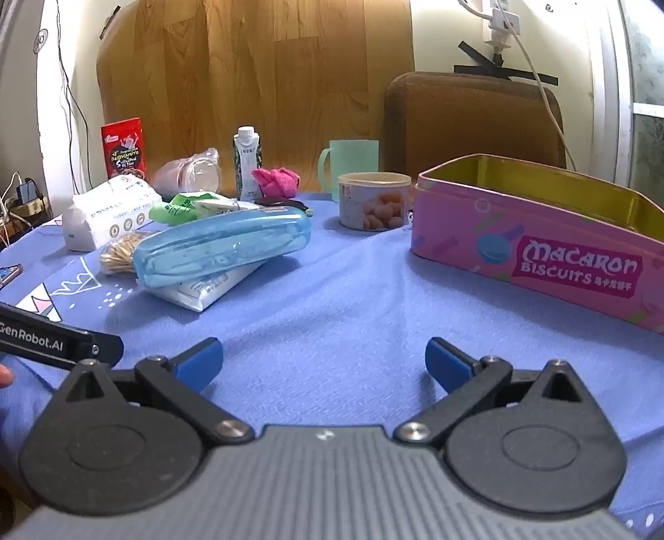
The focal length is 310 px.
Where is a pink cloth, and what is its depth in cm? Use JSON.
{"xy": [277, 180], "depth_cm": 50.8}
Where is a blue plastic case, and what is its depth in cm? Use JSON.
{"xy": [224, 246], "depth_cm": 22.2}
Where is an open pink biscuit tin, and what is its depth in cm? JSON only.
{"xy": [540, 244], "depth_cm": 19.1}
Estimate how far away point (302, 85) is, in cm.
53.1
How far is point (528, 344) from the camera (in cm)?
15.6
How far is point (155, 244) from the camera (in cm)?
21.1
